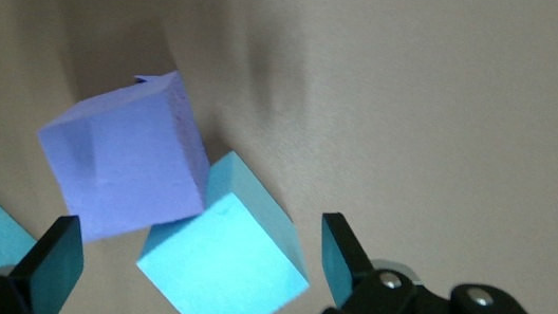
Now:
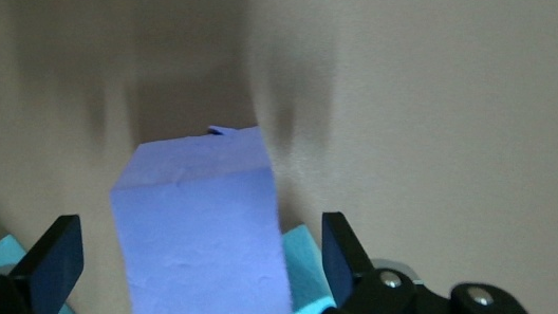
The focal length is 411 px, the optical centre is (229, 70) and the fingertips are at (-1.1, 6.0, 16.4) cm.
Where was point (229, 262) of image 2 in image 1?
[145, 176]
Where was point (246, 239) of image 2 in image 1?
[155, 154]
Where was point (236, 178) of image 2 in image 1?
[137, 104]
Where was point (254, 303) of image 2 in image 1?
[172, 207]
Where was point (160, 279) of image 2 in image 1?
[91, 198]
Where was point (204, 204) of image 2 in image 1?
[115, 129]
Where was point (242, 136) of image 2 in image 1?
[160, 79]
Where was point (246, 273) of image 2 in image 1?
[160, 183]
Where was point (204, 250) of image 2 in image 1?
[123, 168]
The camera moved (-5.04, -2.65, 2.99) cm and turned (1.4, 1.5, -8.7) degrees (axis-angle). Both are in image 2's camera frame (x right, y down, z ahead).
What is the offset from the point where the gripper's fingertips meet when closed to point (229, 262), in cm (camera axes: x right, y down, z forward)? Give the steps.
In image 1: (145, 176)
Lens distortion: small
Corrected for the turn = (145, 176) rotated by (-1.4, -1.5, 8.7) degrees = (117, 172)
Shift in x = 117 - 229 = -112 px
Pixels from centre = 117 - 229 = -112 px
Depth = (focal length * move right - pixels from centre * move ahead) / shift = (411 * (-5.04) - (-112) * 2.99) / (-112) = (-2071.44 - (-334.88)) / (-112) = -1736.56 / (-112) = 15.5 cm
Right of the camera = (x - centre x) * depth / focal length = (229 - 229) * 15.5 / 411 = 0.0 cm
Down from the camera = (y - centre y) * depth / focal length = (262 - 70) * 15.5 / 411 = 7.2 cm
Offset = (right, down, depth) - fingertips = (0.0, 7.2, 15.5) - (-1.1, 6.0, 16.4) = (1.1, 1.2, -0.9) cm
Between the fingers? maybe
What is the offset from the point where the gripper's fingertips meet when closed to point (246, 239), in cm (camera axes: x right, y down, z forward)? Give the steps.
In image 1: (155, 154)
Lens distortion: small
Corrected for the turn = (155, 154) rotated by (-1.4, -1.5, 8.7) degrees = (131, 152)
Shift in x = 131 - 246 = -115 px
Pixels from centre = 131 - 229 = -98 px
Depth = (focal length * move right - pixels from centre * move ahead) / shift = (411 * (-5.04) - (-98) * 2.99) / (-115) = (-2071.44 - (-293.02)) / (-115) = -1778.42 / (-115) = 15.5 cm
Right of the camera = (x - centre x) * depth / focal length = (246 - 229) * 15.5 / 411 = 0.6 cm
Down from the camera = (y - centre y) * depth / focal length = (239 - 70) * 15.5 / 411 = 6.4 cm
Offset = (right, down, depth) - fingertips = (0.6, 6.4, 15.5) - (-1.1, 6.0, 16.4) = (1.7, 0.4, -0.9) cm
Between the fingers? yes
